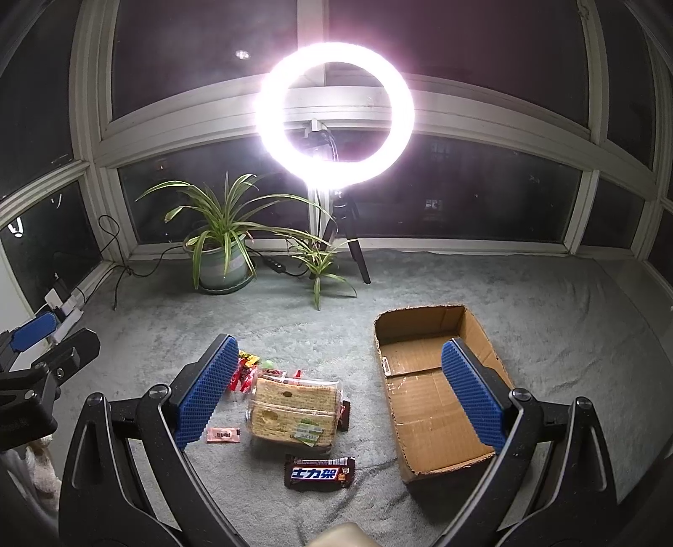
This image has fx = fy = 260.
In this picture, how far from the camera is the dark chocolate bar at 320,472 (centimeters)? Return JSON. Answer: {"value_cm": 23.2}
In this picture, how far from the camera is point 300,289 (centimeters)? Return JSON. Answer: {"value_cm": 55.8}
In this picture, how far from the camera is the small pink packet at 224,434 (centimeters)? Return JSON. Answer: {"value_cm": 27.8}
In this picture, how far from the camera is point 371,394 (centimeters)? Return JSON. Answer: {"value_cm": 34.6}
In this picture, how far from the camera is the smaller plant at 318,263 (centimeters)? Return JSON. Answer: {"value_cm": 51.8}
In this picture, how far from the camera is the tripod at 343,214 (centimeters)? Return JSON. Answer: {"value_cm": 50.7}
